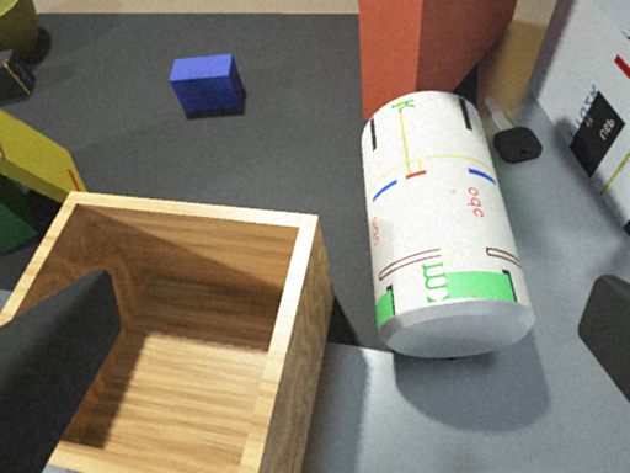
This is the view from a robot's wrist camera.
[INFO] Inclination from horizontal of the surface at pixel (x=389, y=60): 90 deg
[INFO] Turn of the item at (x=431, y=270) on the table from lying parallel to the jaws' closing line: 89 deg
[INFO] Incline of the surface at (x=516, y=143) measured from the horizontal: 1 deg
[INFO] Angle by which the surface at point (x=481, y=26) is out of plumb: 0 deg
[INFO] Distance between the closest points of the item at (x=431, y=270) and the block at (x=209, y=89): 117 mm
